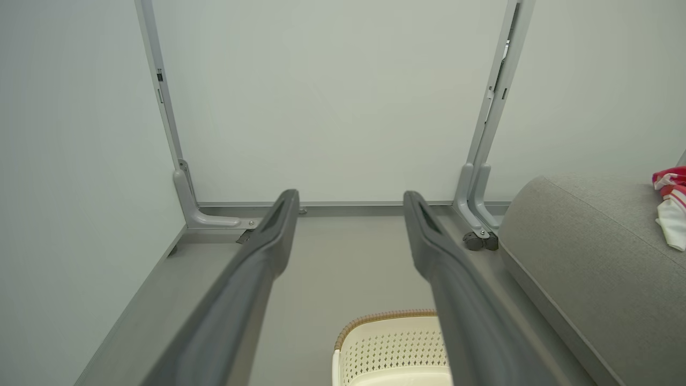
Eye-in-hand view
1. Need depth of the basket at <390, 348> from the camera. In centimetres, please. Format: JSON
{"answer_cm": 50.2}
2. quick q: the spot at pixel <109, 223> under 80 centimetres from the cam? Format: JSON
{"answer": true}
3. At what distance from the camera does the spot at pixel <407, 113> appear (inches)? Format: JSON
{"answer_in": 32.3}
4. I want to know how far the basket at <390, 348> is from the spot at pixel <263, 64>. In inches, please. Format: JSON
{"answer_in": 29.5}
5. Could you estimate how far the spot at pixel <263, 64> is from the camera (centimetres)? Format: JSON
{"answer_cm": 71.4}
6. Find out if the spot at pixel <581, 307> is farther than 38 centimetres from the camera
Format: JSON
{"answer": true}
